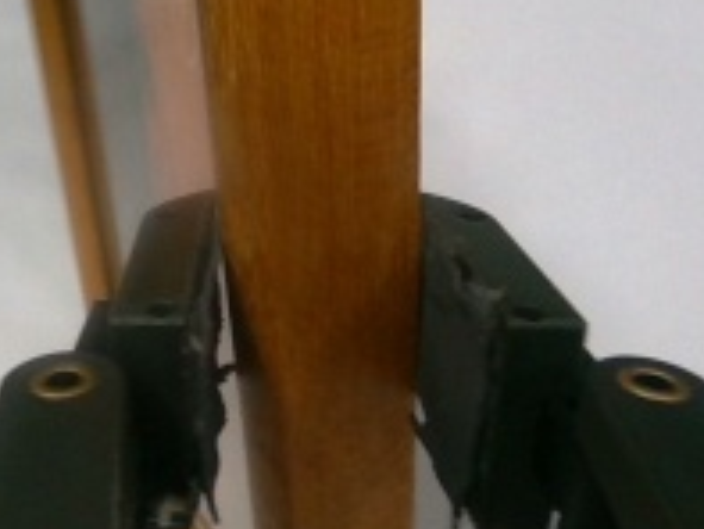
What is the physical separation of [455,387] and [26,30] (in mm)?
307

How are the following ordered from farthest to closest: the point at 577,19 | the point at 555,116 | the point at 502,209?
the point at 577,19 → the point at 555,116 → the point at 502,209

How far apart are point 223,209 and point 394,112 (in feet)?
0.07

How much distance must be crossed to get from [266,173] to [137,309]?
0.064ft

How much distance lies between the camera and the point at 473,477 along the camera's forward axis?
0.08 meters

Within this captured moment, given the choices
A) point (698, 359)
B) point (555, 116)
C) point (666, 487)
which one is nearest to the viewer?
point (666, 487)

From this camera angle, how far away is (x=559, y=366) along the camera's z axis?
76 mm

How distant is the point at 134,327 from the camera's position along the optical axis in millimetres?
71

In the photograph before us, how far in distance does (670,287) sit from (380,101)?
8.90 inches

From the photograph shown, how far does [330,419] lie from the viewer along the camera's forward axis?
95mm

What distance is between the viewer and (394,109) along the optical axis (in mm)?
82

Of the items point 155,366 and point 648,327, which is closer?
point 155,366

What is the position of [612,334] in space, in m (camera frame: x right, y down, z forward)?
(0.082, 0.022, 0.266)

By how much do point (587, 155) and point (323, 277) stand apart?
25.1 cm

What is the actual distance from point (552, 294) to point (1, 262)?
0.22 metres

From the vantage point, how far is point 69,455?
2.30 inches

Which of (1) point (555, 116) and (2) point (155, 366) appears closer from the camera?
(2) point (155, 366)

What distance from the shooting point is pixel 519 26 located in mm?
361

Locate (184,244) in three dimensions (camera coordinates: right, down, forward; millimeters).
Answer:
(-19, -2, 87)

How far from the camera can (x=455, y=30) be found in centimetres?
35.5

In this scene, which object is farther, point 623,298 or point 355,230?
point 623,298

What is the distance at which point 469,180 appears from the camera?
0.30 m

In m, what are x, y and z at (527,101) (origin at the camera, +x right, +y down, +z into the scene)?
(0.070, -0.067, 0.331)
